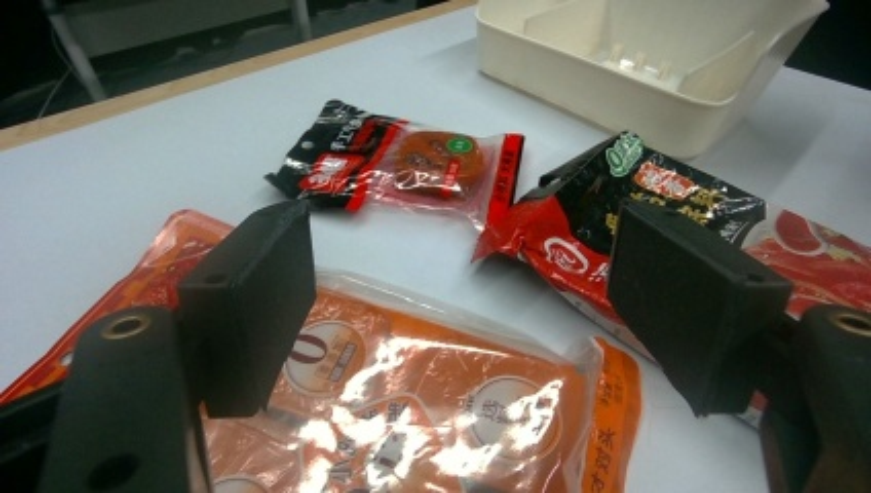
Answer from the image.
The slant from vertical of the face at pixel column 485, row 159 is 73 degrees.
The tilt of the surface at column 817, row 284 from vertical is 80 degrees.
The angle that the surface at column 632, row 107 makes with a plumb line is 10 degrees.
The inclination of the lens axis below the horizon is 46 degrees.
